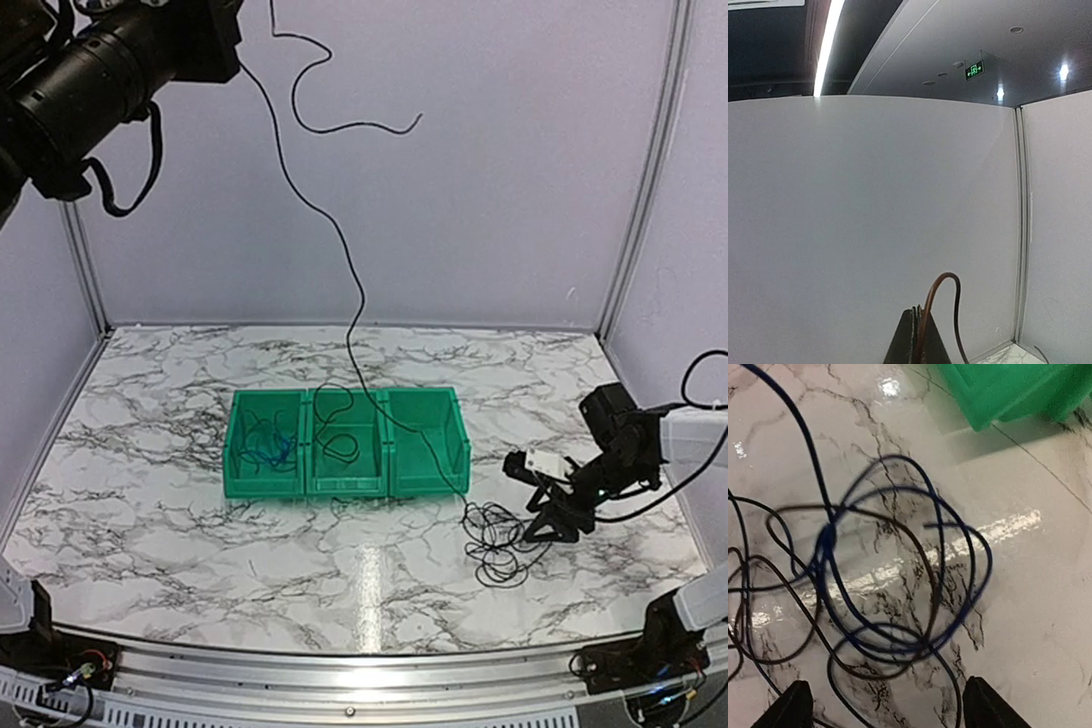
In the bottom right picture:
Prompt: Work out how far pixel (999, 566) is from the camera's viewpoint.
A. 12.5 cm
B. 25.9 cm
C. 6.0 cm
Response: A. 12.5 cm

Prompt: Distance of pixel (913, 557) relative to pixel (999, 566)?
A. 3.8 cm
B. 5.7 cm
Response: A. 3.8 cm

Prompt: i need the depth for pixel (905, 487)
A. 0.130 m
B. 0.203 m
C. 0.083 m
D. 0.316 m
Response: A. 0.130 m

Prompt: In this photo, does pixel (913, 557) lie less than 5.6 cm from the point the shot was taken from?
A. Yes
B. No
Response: B. No

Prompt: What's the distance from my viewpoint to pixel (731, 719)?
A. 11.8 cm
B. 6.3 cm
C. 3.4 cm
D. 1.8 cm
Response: A. 11.8 cm

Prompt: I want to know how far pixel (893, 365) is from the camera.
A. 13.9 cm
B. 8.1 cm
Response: A. 13.9 cm

